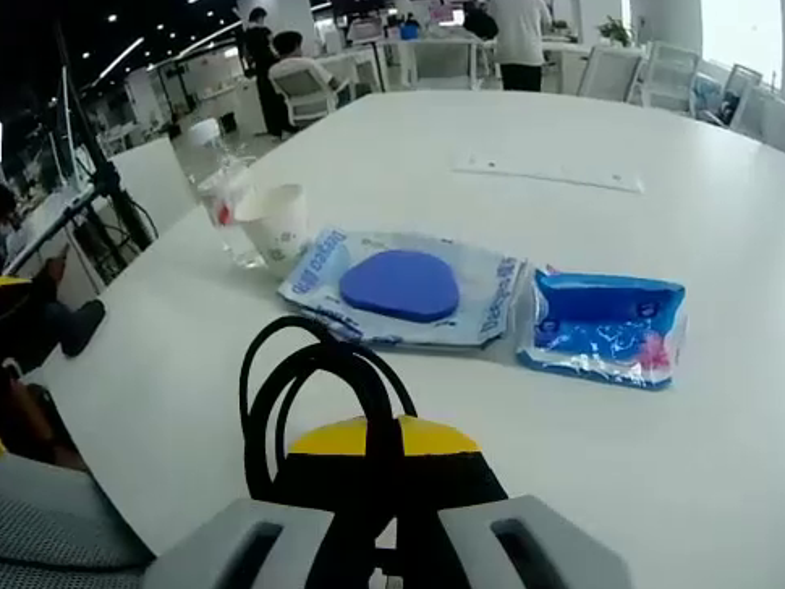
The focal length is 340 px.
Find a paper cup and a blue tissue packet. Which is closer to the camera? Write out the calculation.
Paper cup: pixel (272, 214), depth ≈ 30.8 cm
Blue tissue packet: pixel (602, 327), depth ≈ 22.7 cm
Depths: 22.7 < 30.8
Answer: blue tissue packet
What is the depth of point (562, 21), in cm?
375.7
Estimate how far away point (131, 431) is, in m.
0.229
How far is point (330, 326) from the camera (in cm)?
28.8
